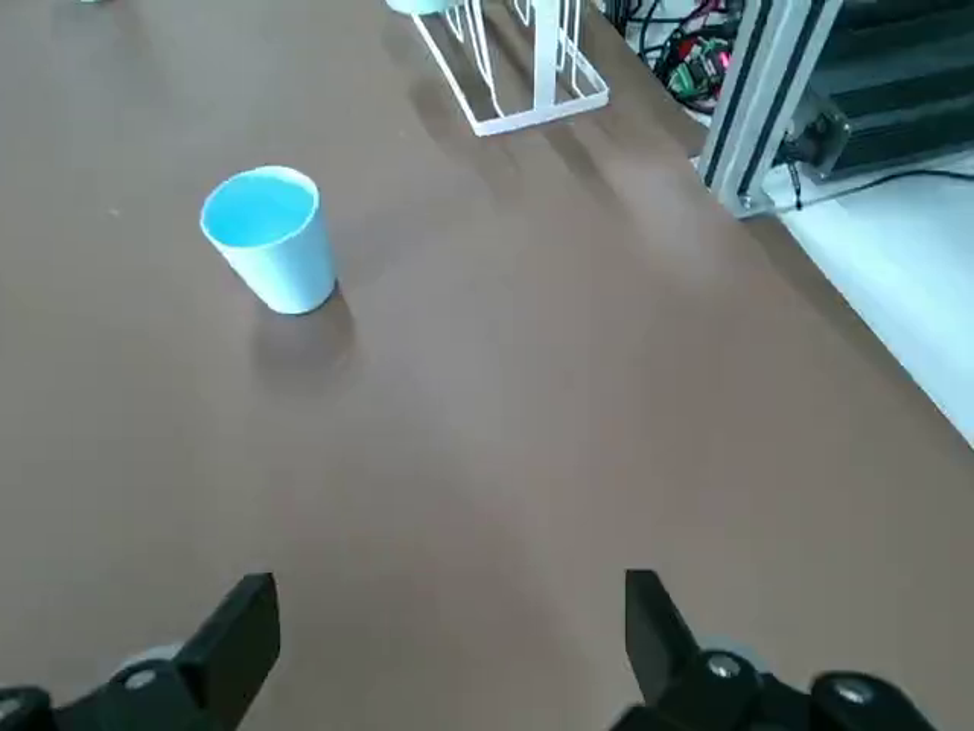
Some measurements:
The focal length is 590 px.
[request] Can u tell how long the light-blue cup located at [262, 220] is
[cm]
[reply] Somewhere around 10.1cm.
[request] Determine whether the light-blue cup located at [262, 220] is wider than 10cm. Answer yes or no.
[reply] no
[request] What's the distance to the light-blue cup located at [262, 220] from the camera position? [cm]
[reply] The camera is 43.0cm from the light-blue cup located at [262, 220].
